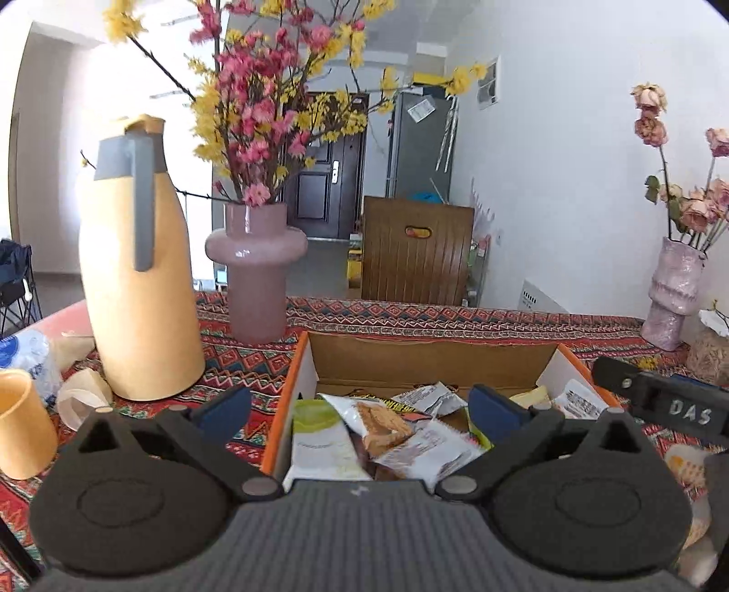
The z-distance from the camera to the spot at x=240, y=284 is 17.9 in.
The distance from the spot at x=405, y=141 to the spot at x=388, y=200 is 76.4 in.
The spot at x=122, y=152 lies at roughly 9.7 in from the camera.
